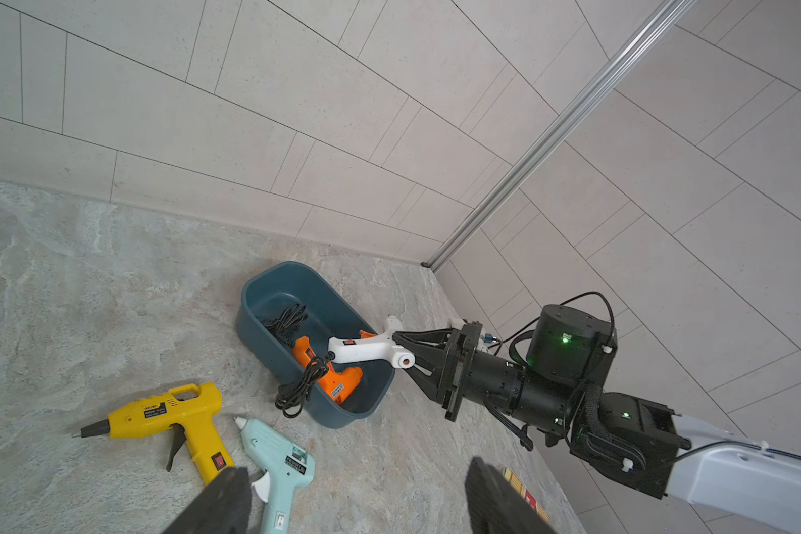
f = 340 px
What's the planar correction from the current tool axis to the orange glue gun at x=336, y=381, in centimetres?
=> Left: 3.6 cm, down: 25.6 cm
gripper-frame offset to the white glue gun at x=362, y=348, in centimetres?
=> Right: 0.1 cm, down: 18.2 cm, forward: 29.5 cm
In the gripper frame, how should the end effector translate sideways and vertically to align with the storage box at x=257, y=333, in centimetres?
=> Left: 13.8 cm, down: 17.3 cm
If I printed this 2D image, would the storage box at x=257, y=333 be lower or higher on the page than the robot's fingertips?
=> Higher
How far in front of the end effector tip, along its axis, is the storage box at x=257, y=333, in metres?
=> 0.314 m
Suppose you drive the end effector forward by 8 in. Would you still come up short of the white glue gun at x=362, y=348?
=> Yes
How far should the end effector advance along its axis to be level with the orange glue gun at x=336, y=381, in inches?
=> 12.6 in
